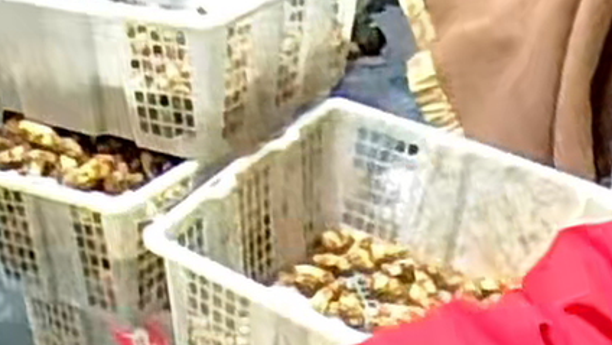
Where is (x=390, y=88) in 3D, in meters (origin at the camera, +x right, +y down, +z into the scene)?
(0.164, -0.163, 2.138)

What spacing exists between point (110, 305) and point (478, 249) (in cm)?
38.2

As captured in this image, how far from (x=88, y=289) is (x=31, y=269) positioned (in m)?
0.078

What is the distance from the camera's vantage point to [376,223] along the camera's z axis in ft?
3.939

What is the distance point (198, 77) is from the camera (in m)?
1.072

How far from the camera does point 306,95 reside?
4.055 ft

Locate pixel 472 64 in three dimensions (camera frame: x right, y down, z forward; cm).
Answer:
(19.2, -12.6, 127.8)

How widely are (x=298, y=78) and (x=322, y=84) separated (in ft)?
0.191

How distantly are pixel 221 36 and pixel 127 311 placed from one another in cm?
29.5

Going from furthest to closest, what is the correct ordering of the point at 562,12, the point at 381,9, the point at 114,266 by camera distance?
the point at 381,9
the point at 562,12
the point at 114,266

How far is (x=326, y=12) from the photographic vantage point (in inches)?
47.00

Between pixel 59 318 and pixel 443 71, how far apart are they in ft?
1.754

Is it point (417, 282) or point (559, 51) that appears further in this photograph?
point (559, 51)

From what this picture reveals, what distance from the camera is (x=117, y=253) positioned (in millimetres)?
1059

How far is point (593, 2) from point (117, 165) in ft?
1.841

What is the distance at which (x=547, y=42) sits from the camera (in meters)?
1.270

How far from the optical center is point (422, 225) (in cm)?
116.3

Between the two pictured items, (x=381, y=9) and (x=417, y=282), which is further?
(x=381, y=9)

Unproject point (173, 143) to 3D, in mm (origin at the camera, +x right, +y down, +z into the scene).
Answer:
(-134, -29, 1097)

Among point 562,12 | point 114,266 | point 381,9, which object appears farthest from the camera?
point 381,9

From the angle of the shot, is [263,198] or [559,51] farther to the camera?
[559,51]

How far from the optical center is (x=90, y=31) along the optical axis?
1.053 meters

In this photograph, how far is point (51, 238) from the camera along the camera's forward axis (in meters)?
1.093
